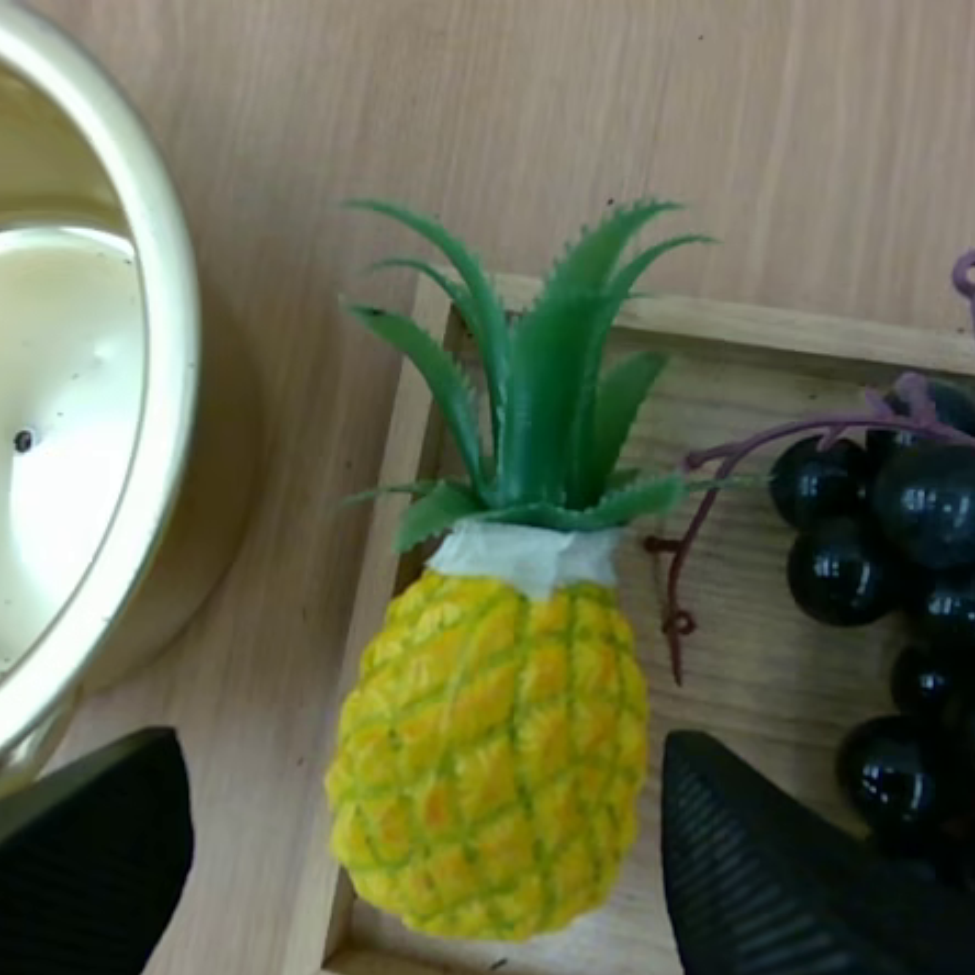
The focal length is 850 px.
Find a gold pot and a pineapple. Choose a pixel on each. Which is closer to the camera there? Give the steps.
Gold pot: at (14, 418), depth ~ 22.5 cm
Pineapple: at (486, 769), depth ~ 13.3 cm
Compare the depths: 13.3 < 22.5
Closer to the camera: pineapple
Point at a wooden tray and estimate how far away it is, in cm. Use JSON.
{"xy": [780, 681], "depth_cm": 18.3}
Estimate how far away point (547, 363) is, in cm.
14.1
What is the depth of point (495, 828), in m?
0.133
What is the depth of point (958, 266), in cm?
14.0
